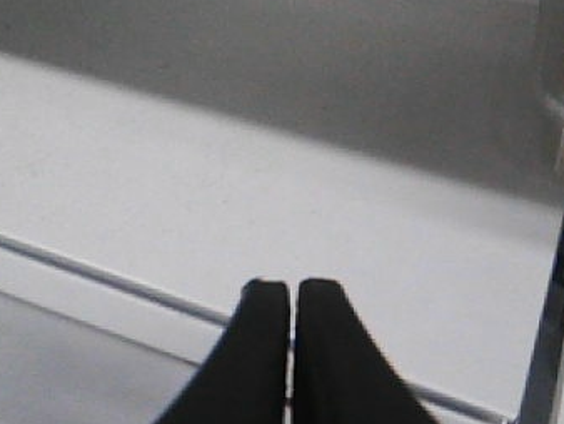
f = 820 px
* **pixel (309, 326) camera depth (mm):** 103
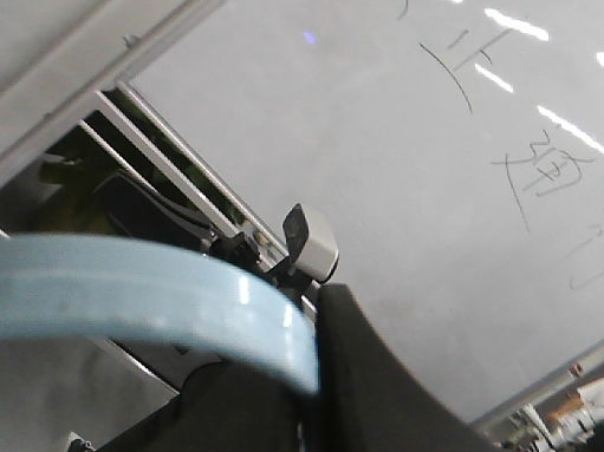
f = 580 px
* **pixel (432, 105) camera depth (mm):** 1067
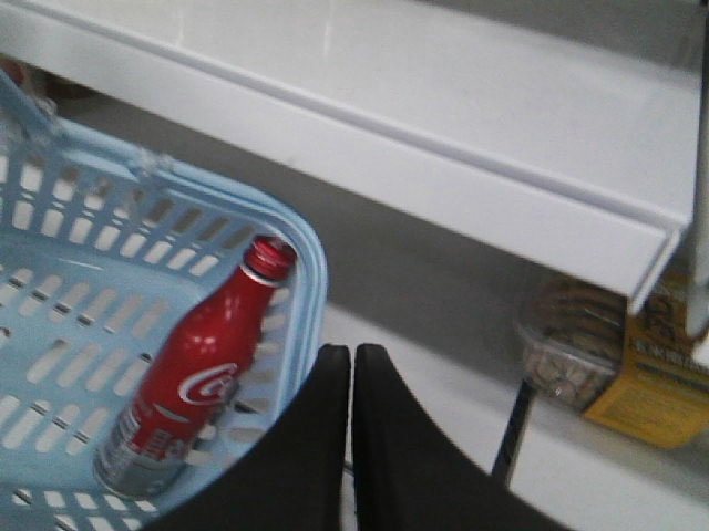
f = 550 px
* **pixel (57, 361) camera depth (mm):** 400
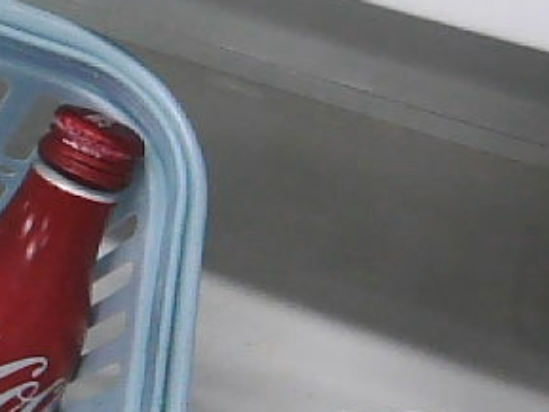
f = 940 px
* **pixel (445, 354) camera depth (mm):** 501
